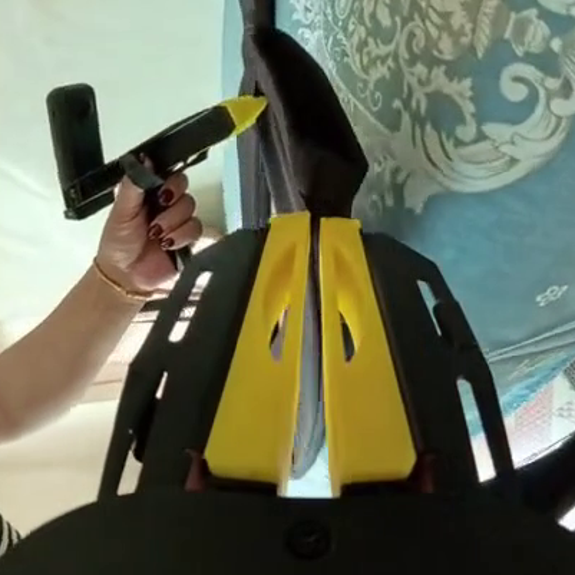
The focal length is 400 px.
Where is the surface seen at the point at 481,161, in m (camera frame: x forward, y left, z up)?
(0.230, -0.125, 0.078)

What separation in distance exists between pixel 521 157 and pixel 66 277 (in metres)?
2.083

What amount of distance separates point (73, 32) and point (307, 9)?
40.02 inches

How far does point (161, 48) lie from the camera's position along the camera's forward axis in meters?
1.115

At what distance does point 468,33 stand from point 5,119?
1594 mm

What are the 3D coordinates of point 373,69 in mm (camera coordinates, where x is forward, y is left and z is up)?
(334, -80, 203)

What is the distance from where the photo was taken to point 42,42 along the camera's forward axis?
3.367 ft

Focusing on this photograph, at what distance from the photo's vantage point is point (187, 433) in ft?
0.224

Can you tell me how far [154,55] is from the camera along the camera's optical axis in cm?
112.7

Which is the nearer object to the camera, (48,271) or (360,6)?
(360,6)

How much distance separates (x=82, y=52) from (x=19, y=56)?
242 mm

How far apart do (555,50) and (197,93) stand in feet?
4.345

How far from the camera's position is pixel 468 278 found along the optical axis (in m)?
0.290

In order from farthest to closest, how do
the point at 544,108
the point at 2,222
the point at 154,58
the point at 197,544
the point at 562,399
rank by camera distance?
the point at 2,222, the point at 154,58, the point at 562,399, the point at 544,108, the point at 197,544

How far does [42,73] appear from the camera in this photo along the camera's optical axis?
1104 mm

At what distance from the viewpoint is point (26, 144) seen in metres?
1.288

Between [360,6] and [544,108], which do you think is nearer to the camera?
[544,108]

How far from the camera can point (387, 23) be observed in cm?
29.3

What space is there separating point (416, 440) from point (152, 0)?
135.4 cm

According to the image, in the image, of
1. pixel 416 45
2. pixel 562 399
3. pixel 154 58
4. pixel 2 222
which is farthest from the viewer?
pixel 2 222

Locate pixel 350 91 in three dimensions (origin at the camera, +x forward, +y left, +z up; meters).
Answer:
(0.390, -0.066, 0.208)

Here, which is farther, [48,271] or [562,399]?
[48,271]

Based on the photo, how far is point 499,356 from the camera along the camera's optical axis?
0.368m
